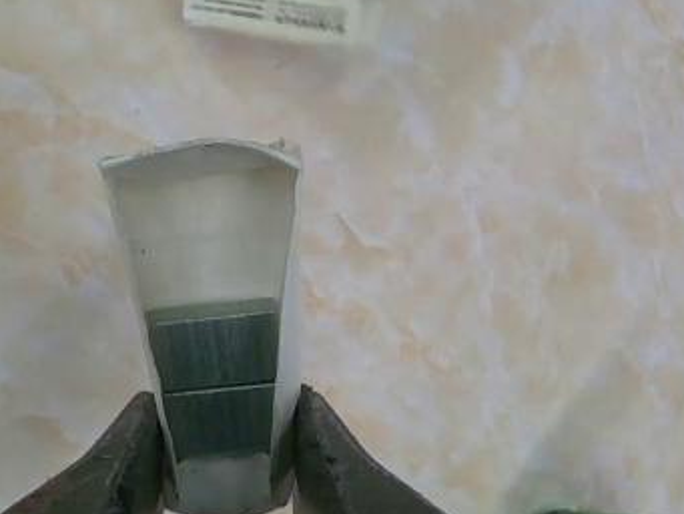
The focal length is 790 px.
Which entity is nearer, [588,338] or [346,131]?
[346,131]

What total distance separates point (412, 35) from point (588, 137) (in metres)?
0.106

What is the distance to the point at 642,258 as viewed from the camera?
15.28 inches

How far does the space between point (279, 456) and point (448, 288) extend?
19.6 centimetres

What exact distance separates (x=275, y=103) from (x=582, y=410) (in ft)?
0.637

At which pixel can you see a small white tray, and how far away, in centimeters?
(203, 227), 11.1 centimeters

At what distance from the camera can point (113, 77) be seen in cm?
24.2

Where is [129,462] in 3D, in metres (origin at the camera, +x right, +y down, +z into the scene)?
(-0.029, 0.028, 0.102)

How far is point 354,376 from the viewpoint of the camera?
287mm

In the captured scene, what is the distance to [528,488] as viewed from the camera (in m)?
0.334

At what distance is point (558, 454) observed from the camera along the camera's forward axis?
1.136 feet

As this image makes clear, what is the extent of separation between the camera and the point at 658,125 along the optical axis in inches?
15.81

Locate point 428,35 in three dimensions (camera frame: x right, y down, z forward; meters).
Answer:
(0.033, -0.087, 0.320)

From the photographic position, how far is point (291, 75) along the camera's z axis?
281 millimetres

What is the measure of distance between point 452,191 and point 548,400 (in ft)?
0.331

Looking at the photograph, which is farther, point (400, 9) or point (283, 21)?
point (400, 9)

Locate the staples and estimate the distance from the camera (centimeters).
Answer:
[215,384], 12.0 centimeters

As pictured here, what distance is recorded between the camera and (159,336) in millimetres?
116

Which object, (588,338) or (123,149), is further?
(588,338)
